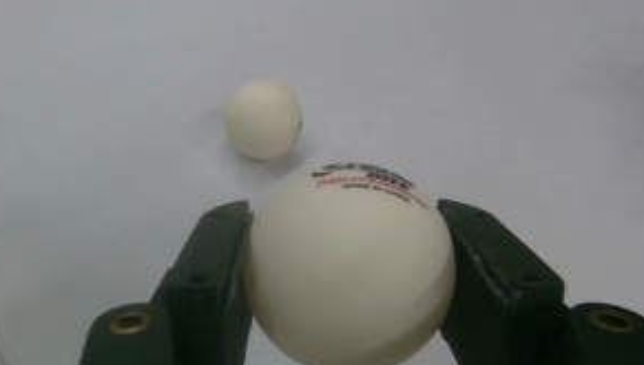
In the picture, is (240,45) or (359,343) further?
(240,45)

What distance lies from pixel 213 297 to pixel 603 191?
11.41 inches

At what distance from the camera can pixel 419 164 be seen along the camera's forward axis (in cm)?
27.7

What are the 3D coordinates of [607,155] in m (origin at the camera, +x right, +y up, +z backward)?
(0.179, 0.016, -0.312)

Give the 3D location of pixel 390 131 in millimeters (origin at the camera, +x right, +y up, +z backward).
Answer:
(40, 30, -288)

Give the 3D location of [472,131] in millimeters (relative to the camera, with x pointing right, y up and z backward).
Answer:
(92, 31, -303)

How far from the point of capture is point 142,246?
8.36 inches

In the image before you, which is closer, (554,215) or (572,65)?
(554,215)

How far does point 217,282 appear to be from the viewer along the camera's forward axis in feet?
0.216

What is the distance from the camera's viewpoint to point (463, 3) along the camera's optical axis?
39.4 cm

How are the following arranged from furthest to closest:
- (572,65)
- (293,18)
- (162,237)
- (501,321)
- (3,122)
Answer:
1. (572,65)
2. (293,18)
3. (3,122)
4. (162,237)
5. (501,321)

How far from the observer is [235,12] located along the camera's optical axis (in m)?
0.333

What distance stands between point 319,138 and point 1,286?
17.1cm

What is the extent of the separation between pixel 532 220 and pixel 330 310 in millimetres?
227

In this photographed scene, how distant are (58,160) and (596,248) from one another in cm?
28.3

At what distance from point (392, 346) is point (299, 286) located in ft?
0.055

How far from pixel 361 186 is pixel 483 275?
2.2 centimetres

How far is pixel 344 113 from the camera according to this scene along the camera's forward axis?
0.291 meters

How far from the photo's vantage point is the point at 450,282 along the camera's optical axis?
7.7cm

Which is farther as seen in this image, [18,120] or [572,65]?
[572,65]

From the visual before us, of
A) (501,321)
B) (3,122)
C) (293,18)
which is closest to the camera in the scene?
(501,321)

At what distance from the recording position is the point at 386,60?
33.1 cm

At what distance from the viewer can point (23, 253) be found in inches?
7.84
